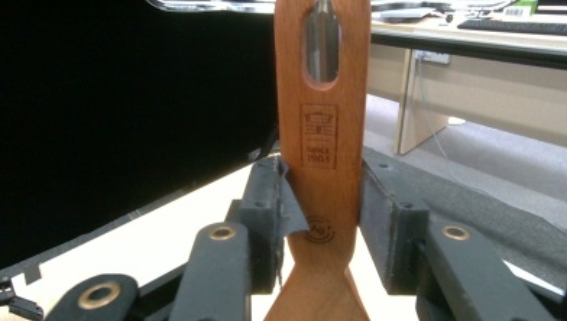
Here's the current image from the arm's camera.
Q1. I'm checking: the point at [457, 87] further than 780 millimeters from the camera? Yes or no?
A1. Yes.

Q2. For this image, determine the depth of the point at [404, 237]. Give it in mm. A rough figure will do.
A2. Roughly 72 millimeters.

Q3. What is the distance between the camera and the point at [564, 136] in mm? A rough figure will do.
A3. Roughly 1454 millimeters.

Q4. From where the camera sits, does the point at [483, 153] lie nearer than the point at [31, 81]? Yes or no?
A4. No.

